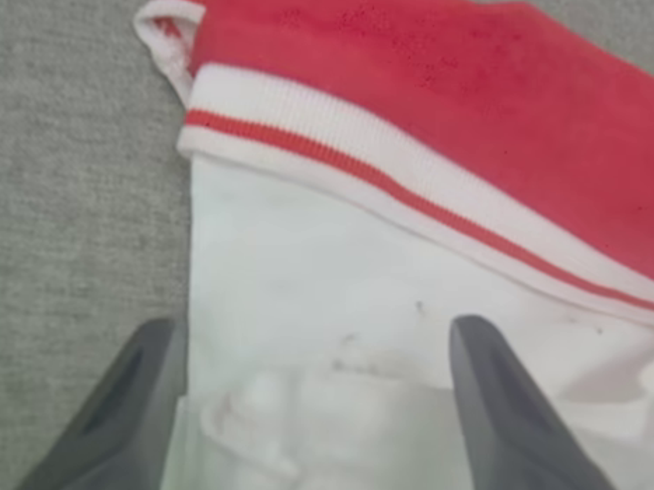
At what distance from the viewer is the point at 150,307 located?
13.1 centimetres

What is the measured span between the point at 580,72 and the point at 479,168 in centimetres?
4.2

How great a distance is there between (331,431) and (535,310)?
0.202 feet

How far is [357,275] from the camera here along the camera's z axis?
142 millimetres

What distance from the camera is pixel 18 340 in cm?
12.1

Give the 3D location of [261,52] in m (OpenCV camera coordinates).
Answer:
(-0.014, -0.041, 0.148)

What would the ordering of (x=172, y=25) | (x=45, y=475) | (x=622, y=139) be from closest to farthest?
(x=45, y=475) < (x=172, y=25) < (x=622, y=139)

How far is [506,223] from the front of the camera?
0.157m

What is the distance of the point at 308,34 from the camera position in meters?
0.154

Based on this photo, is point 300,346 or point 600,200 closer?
point 300,346

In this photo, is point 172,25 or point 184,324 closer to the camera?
point 184,324

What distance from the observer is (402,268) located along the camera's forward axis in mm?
145

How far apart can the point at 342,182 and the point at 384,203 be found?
1.0 cm

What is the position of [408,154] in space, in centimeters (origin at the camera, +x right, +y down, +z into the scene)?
(1.8, -2.0, 15.3)

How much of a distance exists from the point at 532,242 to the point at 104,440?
110 mm

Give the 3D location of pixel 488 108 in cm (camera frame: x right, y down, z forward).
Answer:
(3.8, -3.3, 16.6)

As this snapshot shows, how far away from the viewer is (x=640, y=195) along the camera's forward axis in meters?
0.176

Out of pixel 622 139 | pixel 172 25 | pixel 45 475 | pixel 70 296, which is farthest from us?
pixel 622 139

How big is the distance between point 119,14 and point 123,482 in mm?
109

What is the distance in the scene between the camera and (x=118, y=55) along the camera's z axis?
148 mm

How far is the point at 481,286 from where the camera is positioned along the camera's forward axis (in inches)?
5.90

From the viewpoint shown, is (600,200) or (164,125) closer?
(164,125)

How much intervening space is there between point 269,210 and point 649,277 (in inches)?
3.73
